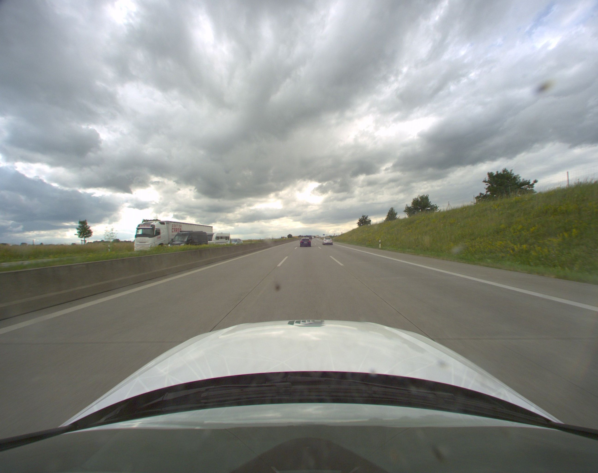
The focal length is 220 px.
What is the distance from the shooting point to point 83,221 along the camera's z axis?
38.1 m

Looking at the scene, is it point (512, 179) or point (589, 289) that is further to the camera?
point (512, 179)

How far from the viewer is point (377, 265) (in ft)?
37.7

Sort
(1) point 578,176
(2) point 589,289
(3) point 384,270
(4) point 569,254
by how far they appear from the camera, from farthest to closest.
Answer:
(1) point 578,176
(4) point 569,254
(3) point 384,270
(2) point 589,289

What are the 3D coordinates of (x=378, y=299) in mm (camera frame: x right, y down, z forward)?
(1814, 1536, 5434)

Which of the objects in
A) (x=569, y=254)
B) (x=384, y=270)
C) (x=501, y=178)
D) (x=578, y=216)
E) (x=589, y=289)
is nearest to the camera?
(x=589, y=289)

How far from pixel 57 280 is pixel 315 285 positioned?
6.59m

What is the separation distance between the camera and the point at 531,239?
13.8 meters

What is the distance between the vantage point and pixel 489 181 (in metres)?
31.1

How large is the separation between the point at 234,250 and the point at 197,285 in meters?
11.7

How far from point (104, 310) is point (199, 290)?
212cm

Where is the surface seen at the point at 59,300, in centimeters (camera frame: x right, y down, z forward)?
(-588, 154, 541)

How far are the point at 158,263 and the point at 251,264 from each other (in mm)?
4883

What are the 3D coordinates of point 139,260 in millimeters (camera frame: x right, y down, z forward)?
(-6017, 907, 8240)

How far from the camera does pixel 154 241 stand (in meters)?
27.7

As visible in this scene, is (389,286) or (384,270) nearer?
(389,286)

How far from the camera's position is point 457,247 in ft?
61.1

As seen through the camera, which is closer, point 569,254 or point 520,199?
point 569,254

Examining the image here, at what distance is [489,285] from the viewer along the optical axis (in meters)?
6.73

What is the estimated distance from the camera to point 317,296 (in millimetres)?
5753

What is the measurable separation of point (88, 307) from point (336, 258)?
1316 centimetres

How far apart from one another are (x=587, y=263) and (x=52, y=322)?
59.8ft

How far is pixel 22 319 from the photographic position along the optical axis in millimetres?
4364
